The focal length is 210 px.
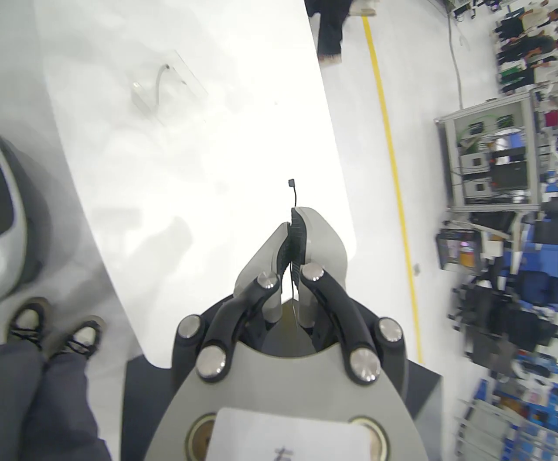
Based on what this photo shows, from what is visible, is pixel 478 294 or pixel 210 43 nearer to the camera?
pixel 210 43

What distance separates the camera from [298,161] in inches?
22.04

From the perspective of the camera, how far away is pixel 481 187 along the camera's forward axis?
2482 mm

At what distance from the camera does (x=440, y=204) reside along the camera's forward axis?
269.2 centimetres

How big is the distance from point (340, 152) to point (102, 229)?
1.623 metres

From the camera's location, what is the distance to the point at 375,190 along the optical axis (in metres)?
1.919

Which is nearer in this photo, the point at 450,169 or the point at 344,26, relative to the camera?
the point at 344,26

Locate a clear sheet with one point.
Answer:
(188,83)

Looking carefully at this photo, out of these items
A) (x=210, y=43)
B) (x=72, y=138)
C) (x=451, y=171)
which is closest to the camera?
(x=72, y=138)

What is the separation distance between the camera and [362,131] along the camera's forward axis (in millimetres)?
1816

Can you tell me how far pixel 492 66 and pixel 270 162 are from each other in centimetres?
679.7

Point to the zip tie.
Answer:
[290, 183]

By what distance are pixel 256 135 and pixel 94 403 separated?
133.2 centimetres

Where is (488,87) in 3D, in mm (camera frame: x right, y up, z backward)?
(4087, 2753, -4067)

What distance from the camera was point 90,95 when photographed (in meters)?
0.309

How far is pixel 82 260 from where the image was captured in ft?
2.695

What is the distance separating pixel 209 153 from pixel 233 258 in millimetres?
228

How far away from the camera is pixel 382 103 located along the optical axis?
1.996 meters

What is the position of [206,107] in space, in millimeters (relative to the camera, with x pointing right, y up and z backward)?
(-171, 235, -422)
